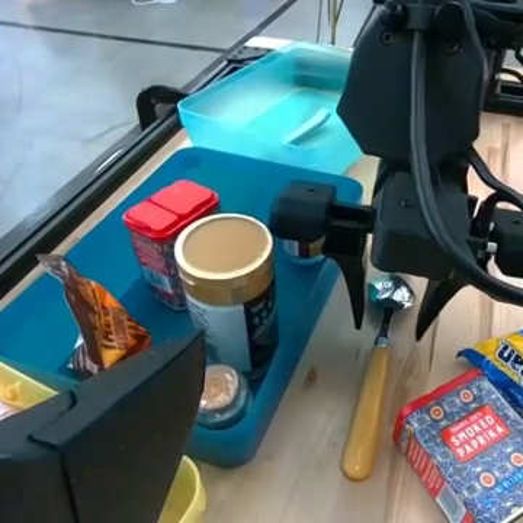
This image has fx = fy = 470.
Which way must you shift to be aligned with the blue tray at pixel (x=29, y=333): left or right?
Answer:
left
In the left-right direction, how far is the tan-lidded can at pixel (x=224, y=247) from the fingers (millimeters)? Leave out the unit. Count right as positive.
Answer:
-75
What's the distance to the blue tray at pixel (x=29, y=333) from the camera position (millimeters)? Leave out the unit.
Answer:
320
Please tell me the depth of the tan-lidded can at pixel (x=224, y=247) as seen from the camera. Measure in millimeters. Leave out the unit.
Answer:
285
